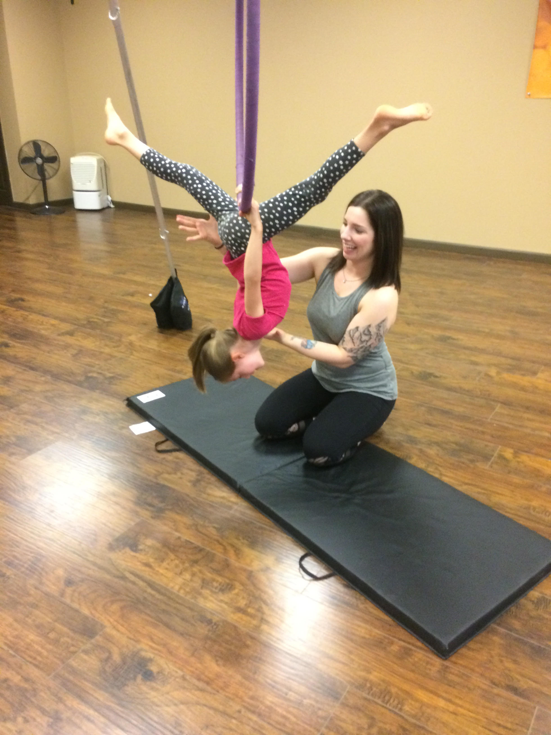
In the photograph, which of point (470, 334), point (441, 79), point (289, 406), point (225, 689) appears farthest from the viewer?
point (441, 79)

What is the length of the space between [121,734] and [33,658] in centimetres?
32

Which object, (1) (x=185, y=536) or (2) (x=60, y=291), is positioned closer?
(1) (x=185, y=536)

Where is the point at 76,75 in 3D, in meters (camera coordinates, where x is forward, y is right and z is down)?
(6.83, -2.33, -3.42)

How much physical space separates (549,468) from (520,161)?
131 inches

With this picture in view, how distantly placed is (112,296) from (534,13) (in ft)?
12.0

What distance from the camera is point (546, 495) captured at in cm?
201

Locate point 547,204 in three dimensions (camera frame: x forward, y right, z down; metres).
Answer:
(4.64, 2.17, -1.30)

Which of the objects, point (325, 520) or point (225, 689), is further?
point (325, 520)

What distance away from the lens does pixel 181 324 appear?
3346 millimetres

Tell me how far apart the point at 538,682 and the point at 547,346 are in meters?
2.22

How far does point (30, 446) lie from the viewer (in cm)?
225

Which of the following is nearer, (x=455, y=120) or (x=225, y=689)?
(x=225, y=689)

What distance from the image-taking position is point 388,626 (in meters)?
1.52

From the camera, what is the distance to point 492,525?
180 cm

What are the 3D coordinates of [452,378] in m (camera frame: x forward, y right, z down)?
(2.86, 0.87, 0.05)

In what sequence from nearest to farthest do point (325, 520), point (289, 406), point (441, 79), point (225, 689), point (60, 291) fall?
point (225, 689)
point (325, 520)
point (289, 406)
point (60, 291)
point (441, 79)

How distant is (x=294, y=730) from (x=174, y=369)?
189 centimetres

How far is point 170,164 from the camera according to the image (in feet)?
6.98

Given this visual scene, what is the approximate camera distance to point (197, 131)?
6.21m

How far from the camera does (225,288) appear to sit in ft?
13.5

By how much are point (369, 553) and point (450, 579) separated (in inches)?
9.1

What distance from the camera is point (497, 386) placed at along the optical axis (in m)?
2.78
